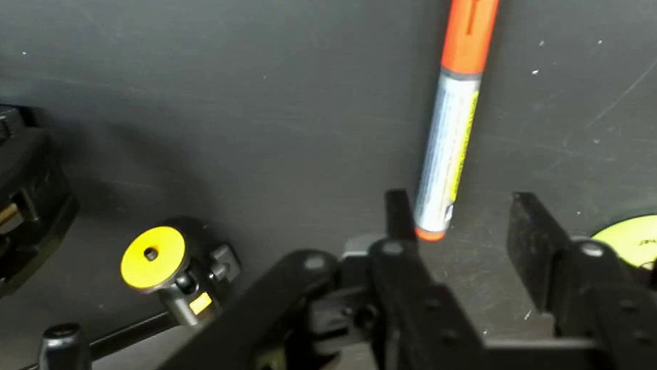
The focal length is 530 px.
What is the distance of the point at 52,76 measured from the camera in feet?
0.871

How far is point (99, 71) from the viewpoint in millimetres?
260

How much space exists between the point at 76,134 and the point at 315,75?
0.133 metres

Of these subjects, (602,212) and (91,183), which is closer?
(602,212)

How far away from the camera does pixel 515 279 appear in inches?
11.84

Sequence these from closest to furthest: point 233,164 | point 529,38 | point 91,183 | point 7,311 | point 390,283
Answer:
point 390,283, point 529,38, point 233,164, point 91,183, point 7,311

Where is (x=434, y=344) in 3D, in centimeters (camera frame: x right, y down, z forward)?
(1.7, 2.6, 8.7)

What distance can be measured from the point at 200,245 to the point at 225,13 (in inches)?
5.59

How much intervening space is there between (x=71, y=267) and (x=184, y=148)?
0.130 meters

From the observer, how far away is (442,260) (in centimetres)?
29.9

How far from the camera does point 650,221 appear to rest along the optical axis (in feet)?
0.851

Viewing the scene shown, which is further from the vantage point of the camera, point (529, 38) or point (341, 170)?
point (341, 170)

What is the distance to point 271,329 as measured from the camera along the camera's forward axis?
0.100 meters

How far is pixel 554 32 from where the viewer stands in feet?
0.706

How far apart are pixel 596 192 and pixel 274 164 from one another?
0.541 ft

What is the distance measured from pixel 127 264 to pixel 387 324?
20.9 cm

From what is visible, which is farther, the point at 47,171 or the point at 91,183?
the point at 91,183

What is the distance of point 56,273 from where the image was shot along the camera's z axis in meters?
0.351

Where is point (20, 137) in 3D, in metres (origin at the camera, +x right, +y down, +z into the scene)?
(-0.134, -0.021, 0.241)

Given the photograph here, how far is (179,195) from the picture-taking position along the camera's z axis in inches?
11.77

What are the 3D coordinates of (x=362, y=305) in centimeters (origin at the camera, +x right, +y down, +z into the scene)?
(0.8, 2.7, 11.8)

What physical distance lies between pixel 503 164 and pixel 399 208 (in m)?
0.126

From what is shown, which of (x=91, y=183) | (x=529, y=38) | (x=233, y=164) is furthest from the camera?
(x=91, y=183)
